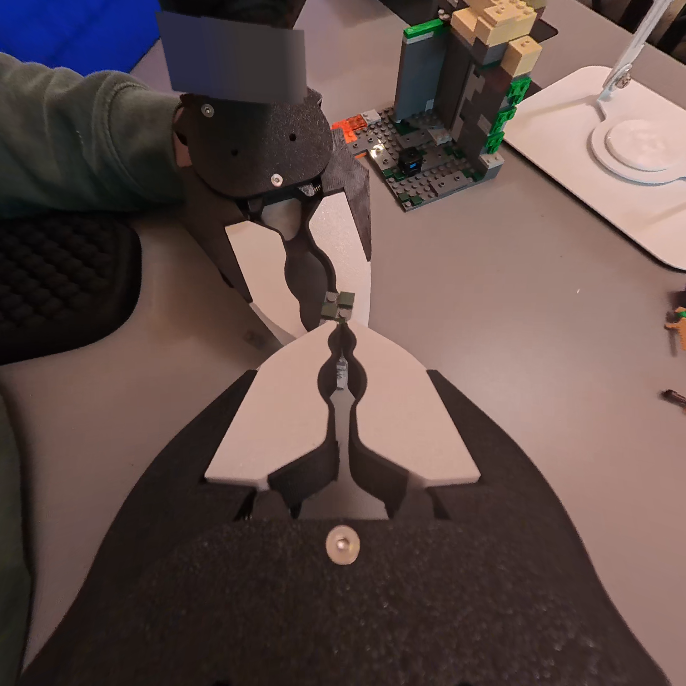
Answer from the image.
how far is it the larger brick build at (456, 111) to the point at (647, 68)
Report lengths in centimetres.
Answer:
25.0 cm
Depth order question: does the larger brick build at (456, 111) come after the point at (647, 68) going away from the camera? Answer yes or no.
Answer:
No
Please compute the straight-line distance between the point at (461, 351) and the point at (398, 5). Report lengths in centimetres.
Answer:
47.0 cm
Do you think the point at (112, 302) or the point at (580, 488) is closer to the camera?
Answer:
The point at (580, 488)
Which has more distance from the camera: the point at (461, 351) or the point at (398, 5)?
Answer:
The point at (398, 5)
Distance of the point at (200, 312) from the lens in centimetres?
Answer:
23.4 cm
